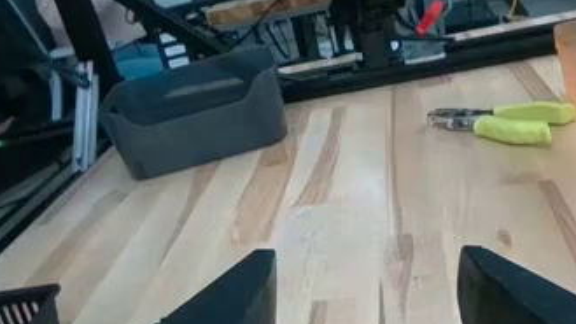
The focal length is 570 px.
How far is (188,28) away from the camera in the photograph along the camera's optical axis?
0.755 m

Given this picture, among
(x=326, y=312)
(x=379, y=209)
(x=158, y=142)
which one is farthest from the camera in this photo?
(x=158, y=142)

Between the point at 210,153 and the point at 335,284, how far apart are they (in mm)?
286

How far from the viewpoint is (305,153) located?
589 millimetres

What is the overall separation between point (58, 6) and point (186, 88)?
0.634 ft

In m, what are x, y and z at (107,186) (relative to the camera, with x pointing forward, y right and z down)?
(0.646, -0.198, 0.028)

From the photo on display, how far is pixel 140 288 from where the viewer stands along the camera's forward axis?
0.434m

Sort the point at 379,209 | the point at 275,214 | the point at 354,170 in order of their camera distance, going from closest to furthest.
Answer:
the point at 379,209 < the point at 275,214 < the point at 354,170

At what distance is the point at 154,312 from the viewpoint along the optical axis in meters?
0.400

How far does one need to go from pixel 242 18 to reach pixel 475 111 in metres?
1.308

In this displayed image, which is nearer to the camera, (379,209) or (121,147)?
(379,209)

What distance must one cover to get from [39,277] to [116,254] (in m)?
0.067

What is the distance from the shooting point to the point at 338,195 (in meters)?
0.489

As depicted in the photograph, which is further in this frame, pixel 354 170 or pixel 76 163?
pixel 76 163

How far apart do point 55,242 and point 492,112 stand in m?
0.431

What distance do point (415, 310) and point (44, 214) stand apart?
0.438 meters

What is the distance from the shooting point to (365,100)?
69.0cm

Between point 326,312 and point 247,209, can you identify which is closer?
point 326,312

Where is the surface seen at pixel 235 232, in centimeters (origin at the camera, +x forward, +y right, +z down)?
(47.7, -4.3, 5.8)

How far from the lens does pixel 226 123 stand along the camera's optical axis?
1.989 feet

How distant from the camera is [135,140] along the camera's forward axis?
0.610 meters

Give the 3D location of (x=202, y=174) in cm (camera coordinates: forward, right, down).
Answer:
(60.8, -8.9, 1.3)

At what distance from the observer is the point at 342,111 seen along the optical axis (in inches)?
26.67
